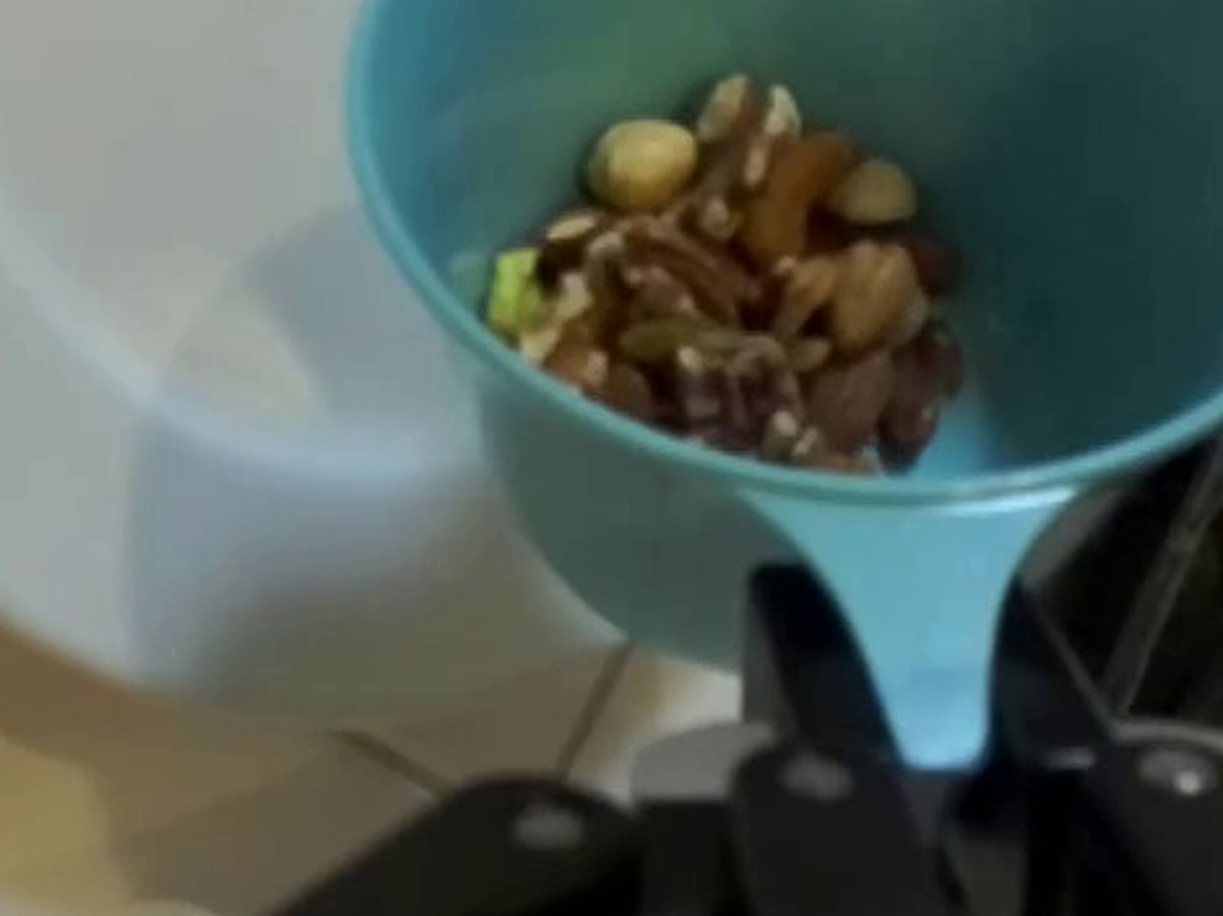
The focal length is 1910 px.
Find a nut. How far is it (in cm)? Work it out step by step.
Pixel: (768, 305)
Edge pixels: (586, 176), (938, 417)
Apparent size = √((938 - 586)² + (417 - 176)²) = 427 px
Physical size ≈ 5.1 cm
Distance = focal length × physical size / apparent size = 1910 × 5.1 / 427 = 22.8 cm
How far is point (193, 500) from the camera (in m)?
0.260
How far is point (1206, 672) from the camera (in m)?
0.365
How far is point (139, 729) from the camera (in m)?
0.279
